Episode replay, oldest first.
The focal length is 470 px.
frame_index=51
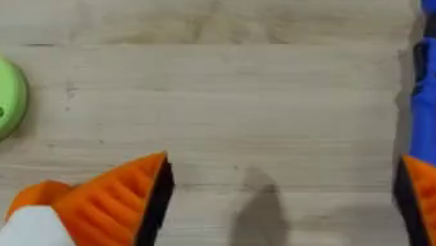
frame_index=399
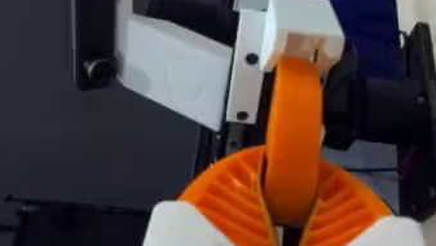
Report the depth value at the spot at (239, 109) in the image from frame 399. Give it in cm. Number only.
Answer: 29.6
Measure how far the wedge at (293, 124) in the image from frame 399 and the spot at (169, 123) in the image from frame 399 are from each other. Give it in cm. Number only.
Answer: 190.4
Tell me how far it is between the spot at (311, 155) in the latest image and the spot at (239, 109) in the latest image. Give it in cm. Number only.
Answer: 12.9
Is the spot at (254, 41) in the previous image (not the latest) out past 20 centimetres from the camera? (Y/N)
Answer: Y
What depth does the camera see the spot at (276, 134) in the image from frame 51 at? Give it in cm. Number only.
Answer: 42.1
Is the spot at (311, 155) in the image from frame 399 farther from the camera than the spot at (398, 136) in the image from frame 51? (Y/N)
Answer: N
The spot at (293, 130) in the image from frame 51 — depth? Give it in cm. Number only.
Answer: 42.0
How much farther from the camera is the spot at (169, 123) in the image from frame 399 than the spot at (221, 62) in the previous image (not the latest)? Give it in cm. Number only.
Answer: 161.8
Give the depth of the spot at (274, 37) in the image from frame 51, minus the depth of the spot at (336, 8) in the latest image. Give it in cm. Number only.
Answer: -101.7
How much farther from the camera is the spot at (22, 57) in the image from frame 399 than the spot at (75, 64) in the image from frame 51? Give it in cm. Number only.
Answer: 165.3
